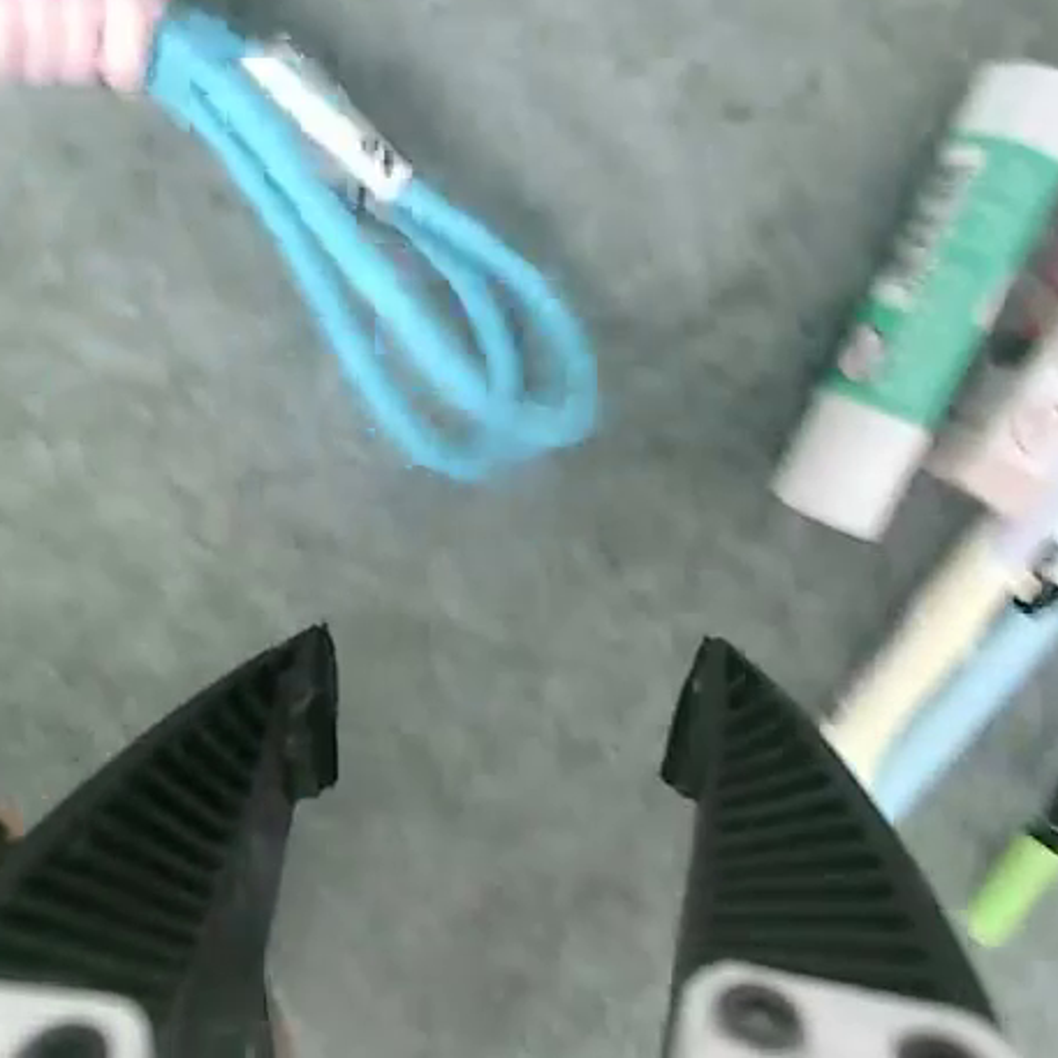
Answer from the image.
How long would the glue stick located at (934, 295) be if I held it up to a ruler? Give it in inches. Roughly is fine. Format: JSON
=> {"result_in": 3}
